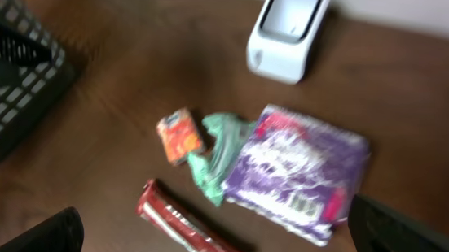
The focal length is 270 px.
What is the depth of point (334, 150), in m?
0.282
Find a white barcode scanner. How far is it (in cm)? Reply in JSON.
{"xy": [296, 3], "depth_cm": 37.0}
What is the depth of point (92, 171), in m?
0.436
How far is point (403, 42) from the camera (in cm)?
38.4
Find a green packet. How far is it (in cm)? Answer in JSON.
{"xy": [231, 130], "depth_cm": 34.9}
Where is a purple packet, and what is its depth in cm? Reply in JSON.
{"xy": [292, 180], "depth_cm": 27.9}
